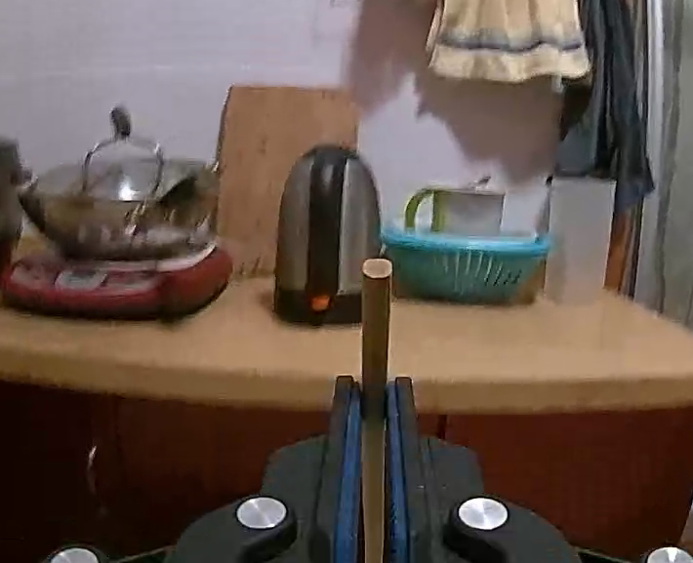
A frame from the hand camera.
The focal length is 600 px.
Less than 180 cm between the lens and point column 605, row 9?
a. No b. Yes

b

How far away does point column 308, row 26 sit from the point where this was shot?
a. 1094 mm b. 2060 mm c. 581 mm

a

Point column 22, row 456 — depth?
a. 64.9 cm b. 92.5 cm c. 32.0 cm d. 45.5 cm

a

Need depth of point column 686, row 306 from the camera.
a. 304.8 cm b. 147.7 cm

b

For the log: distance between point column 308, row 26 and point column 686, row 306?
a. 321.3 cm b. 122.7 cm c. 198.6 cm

b

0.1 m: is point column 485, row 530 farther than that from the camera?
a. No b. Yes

a

